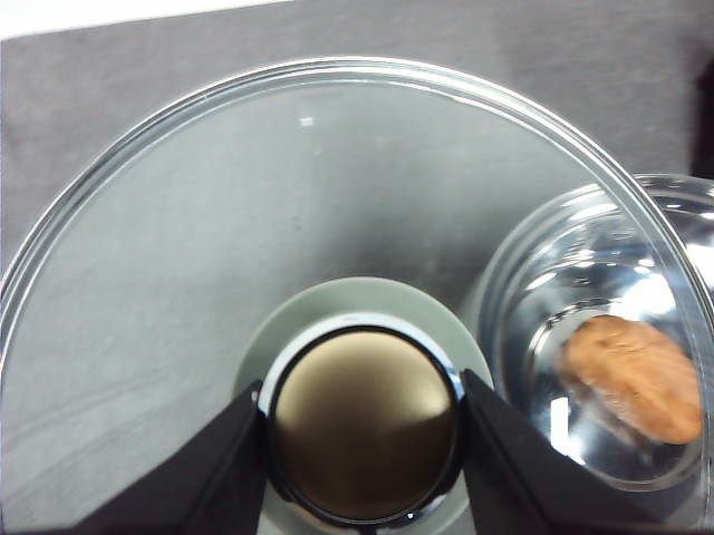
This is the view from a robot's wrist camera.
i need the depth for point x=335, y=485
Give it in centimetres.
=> 10.2 centimetres
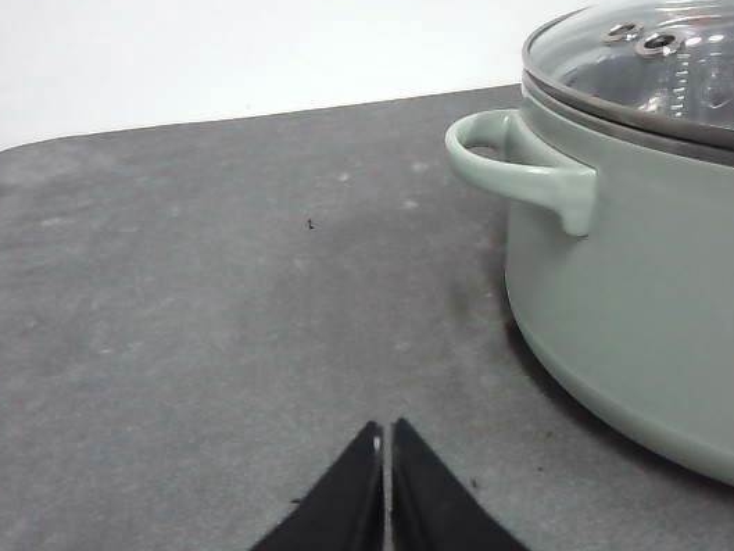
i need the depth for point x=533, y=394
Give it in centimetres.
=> 29.6 centimetres
